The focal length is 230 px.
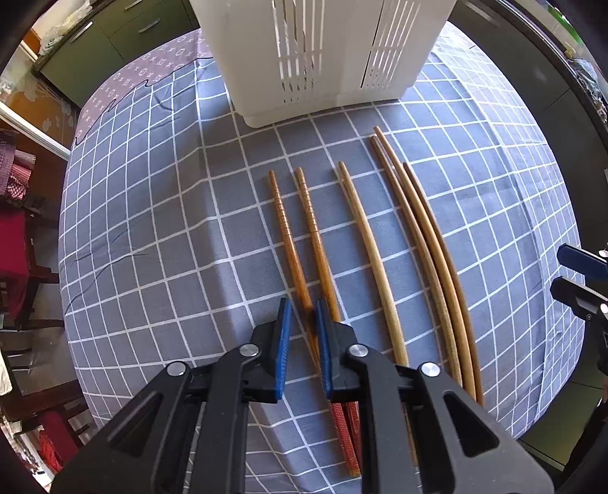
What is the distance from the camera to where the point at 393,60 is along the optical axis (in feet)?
0.33

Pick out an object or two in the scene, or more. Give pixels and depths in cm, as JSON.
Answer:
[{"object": "single pale chopstick", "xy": [370, 247], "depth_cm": 13.2}, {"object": "white slotted utensil holder", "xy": [323, 57], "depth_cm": 9.4}, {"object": "checked tablecloth", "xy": [159, 236], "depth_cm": 13.9}]

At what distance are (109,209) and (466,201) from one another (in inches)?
11.05

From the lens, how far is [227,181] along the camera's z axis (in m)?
0.14

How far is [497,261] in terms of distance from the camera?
13.1 cm

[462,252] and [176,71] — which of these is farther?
[176,71]

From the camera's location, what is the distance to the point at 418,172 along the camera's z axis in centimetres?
14.1

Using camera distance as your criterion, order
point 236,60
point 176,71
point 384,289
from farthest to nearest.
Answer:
point 176,71, point 384,289, point 236,60

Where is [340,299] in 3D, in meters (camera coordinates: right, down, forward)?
(0.022, 0.029, 0.131)

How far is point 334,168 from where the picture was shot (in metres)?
0.14

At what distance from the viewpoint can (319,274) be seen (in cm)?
13.2

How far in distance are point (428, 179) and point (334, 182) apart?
0.07 meters

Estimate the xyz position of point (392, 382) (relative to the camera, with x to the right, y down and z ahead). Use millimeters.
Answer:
(29, 42, 62)

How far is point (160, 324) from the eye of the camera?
0.13m

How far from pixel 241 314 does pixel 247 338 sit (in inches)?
0.57

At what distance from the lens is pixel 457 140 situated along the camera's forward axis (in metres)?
0.14

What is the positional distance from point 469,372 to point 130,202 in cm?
28.2
